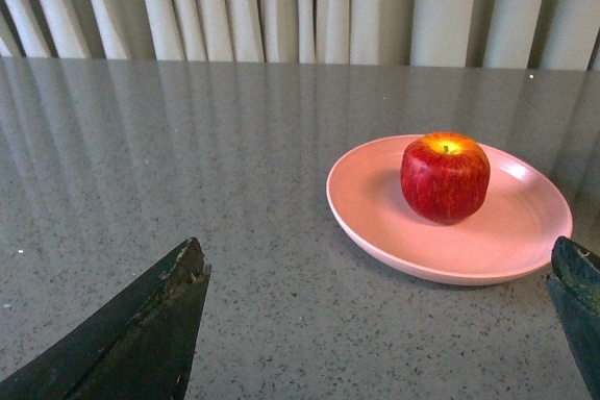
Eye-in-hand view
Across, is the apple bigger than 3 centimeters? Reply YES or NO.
YES.
